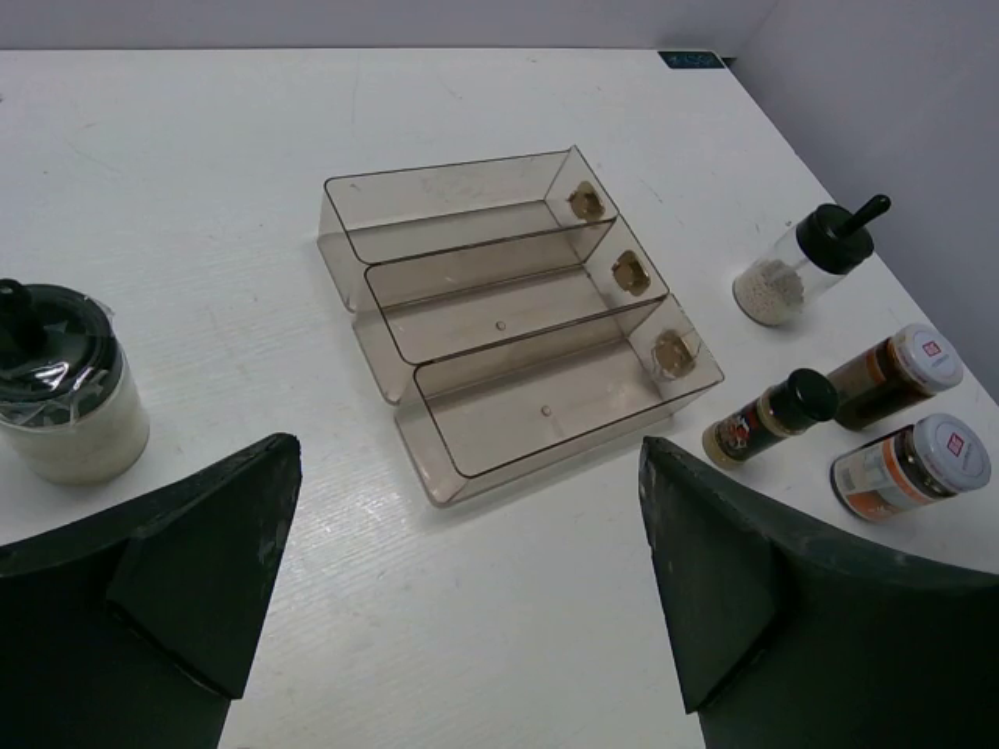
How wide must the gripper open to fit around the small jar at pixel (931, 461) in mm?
61 mm

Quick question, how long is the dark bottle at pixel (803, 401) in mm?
111 mm

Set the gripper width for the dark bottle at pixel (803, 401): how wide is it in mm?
34 mm

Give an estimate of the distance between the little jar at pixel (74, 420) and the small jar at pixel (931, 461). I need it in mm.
551 mm

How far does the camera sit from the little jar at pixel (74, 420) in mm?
279 mm

